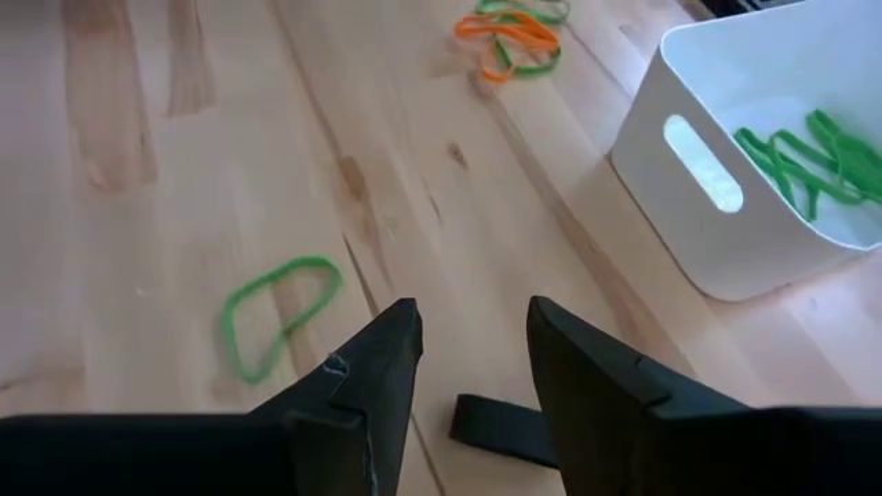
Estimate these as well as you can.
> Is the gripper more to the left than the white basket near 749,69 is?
yes
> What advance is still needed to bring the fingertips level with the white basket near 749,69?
21.6 centimetres
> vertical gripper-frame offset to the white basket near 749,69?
up 6.1 centimetres
